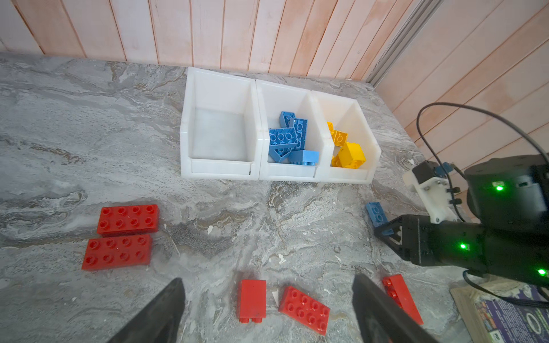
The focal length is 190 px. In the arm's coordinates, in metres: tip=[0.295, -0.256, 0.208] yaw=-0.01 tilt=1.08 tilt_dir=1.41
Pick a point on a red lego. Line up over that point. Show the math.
Red lego: pixel (300, 306)
Going straight down, the gripper lands at: (225, 305)
Gap right in the image ≈ 0.098 m
Gap up in the image ≈ -0.001 m
Image right, in the arm's axes = (cos(yaw), sin(yaw)) = (cos(-0.01), sin(-0.01)) = (1.000, -0.010)
Image up, in the arm's axes = (-sin(yaw), cos(yaw)) = (0.010, 1.000)
Move = gap right × image right + gap up × image up = 0.098 × (1.000, -0.010) + (-0.001) × (0.010, 1.000) = (0.098, -0.002) m
New position = tip + move = (0.295, -0.256) + (0.098, -0.002) = (0.393, -0.258) m
Distance to move = √(0.098² + (-0.002)²) = 0.098 m
Lined up to begin with (within 0.02 m)? 0.098 ≥ 0.02, so no
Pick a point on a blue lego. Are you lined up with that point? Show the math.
Blue lego: pixel (283, 137)
Going straight down, the gripper lands at: (225, 305)
Gap right in the image ≈ 0.071 m
Gap up in the image ≈ 0.247 m
Image right, in the arm's axes = (cos(yaw), sin(yaw)) = (cos(-0.01), sin(-0.01)) = (1.000, -0.010)
Image up, in the arm's axes = (-sin(yaw), cos(yaw)) = (0.010, 1.000)
Move = gap right × image right + gap up × image up = 0.071 × (1.000, -0.010) + 0.247 × (0.010, 1.000) = (0.073, 0.246) m
New position = tip + move = (0.295, -0.256) + (0.073, 0.246) = (0.368, -0.010) m
Distance to move = √(0.073² + 0.246²) = 0.257 m
Lined up (within 0.02 m)? 0.257 ≥ 0.02, so no
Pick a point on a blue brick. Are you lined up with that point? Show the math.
Blue brick: pixel (376, 213)
Going straight down, the gripper lands at: (225, 305)
Gap right in the image ≈ 0.279 m
Gap up in the image ≈ 0.146 m
Image right, in the arm's axes = (cos(yaw), sin(yaw)) = (cos(-0.01), sin(-0.01)) = (1.000, -0.010)
Image up, in the arm's axes = (-sin(yaw), cos(yaw)) = (0.010, 1.000)
Move = gap right × image right + gap up × image up = 0.279 × (1.000, -0.010) + 0.146 × (0.010, 1.000) = (0.280, 0.143) m
New position = tip + move = (0.295, -0.256) + (0.280, 0.143) = (0.575, -0.113) m
Distance to move = √(0.280² + 0.143²) = 0.314 m
Lined up (within 0.02 m)? 0.314 ≥ 0.02, so no
